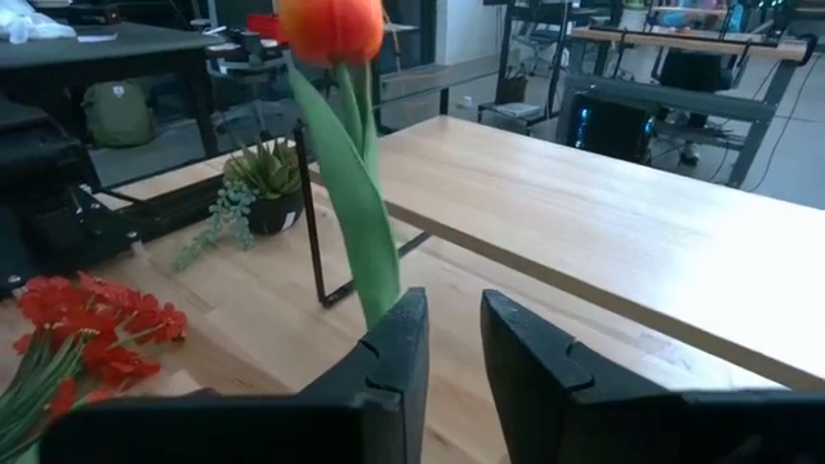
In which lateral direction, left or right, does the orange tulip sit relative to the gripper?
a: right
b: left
b
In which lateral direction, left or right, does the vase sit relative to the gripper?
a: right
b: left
b
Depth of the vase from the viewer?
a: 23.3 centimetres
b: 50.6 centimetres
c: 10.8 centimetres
b
